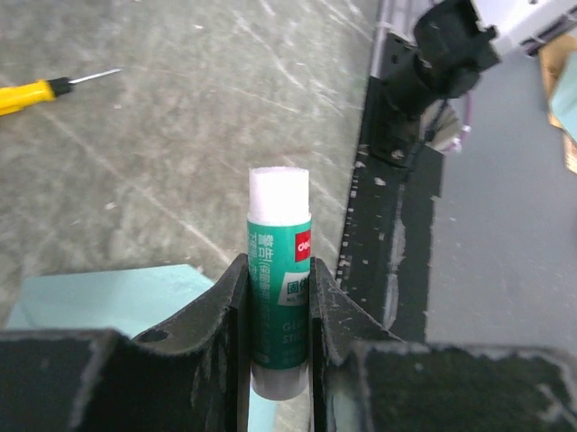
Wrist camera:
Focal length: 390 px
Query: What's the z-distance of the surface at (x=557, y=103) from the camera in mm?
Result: 649
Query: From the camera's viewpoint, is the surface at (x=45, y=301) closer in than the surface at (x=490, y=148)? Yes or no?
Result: yes
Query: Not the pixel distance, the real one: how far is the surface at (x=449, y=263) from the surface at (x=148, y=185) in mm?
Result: 349
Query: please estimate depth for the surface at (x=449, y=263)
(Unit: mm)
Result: 463
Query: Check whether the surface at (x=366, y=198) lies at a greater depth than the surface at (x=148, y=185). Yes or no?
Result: yes
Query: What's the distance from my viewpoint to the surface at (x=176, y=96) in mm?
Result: 395
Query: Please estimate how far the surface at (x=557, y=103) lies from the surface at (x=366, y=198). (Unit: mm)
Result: 458
